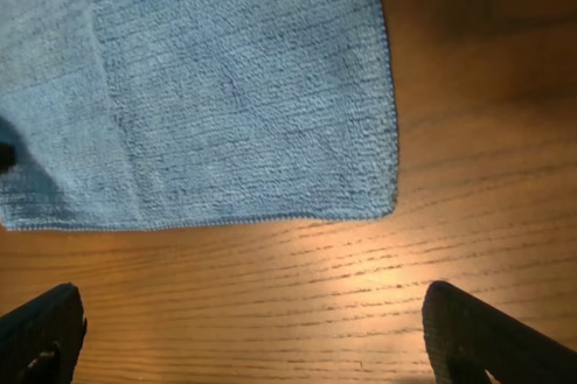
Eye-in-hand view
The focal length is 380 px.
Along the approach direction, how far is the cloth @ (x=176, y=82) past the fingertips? 12.7 cm
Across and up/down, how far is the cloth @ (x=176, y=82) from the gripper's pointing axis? Left: 3.8 cm, up: 3.2 cm
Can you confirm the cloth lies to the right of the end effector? Nope
